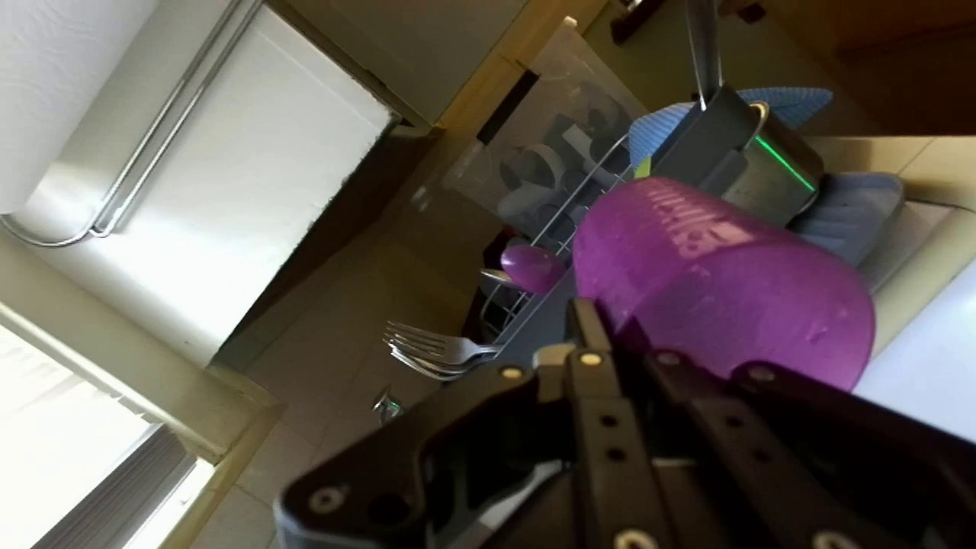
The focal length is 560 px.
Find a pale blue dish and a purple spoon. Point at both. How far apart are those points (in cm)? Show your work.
Pale blue dish: pixel (797, 107), depth ≈ 53.8 cm
Purple spoon: pixel (534, 268), depth ≈ 40.8 cm
Gap across the image ≈ 30.5 cm
Depth gap = 53.8 - 40.8 = 13.0 cm
Distance = √(gap across the image² + depth gap²) = √(30.5² + 13.0²) = 33.2 cm
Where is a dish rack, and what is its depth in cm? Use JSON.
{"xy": [542, 316], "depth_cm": 41.6}
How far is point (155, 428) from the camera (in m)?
0.45
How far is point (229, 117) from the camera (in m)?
0.49
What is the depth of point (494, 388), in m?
0.11
